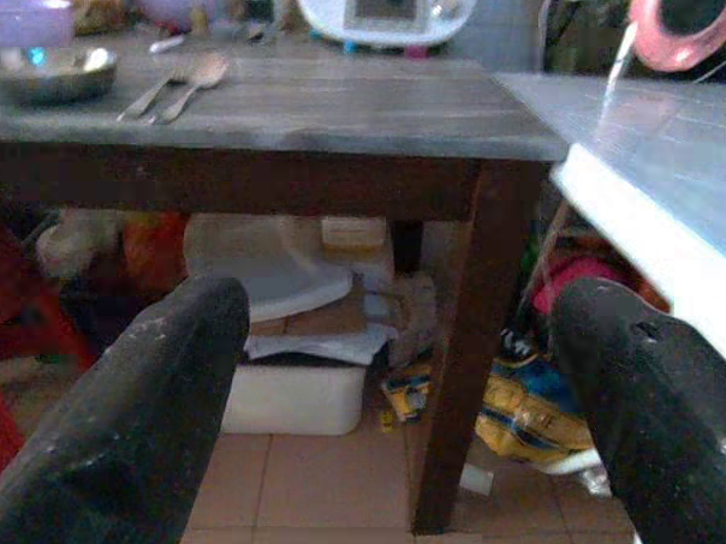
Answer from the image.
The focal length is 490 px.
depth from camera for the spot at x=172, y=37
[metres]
0.740 metres or so.
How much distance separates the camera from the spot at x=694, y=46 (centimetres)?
The depth is 67.9 centimetres.
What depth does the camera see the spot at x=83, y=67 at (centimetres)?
Roughly 48.5 centimetres from the viewpoint.
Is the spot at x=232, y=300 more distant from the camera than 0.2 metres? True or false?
false
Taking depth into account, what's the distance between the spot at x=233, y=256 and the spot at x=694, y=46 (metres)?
~0.815 metres
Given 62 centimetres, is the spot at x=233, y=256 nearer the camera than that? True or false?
false
